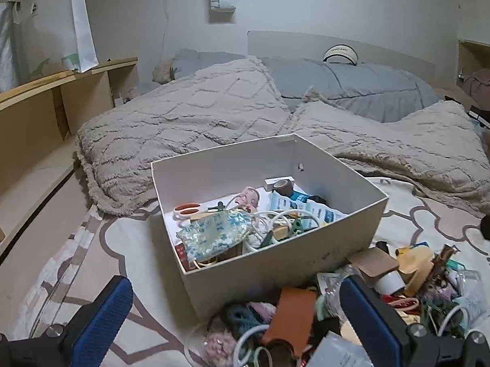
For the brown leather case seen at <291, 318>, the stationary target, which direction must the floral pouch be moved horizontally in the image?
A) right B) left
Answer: A
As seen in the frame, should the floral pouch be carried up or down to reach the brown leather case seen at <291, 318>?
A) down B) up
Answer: A
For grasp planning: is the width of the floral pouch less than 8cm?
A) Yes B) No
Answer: B
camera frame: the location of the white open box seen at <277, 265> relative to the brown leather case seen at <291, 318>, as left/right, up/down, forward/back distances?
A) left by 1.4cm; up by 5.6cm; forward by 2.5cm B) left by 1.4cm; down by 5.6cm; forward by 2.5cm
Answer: A
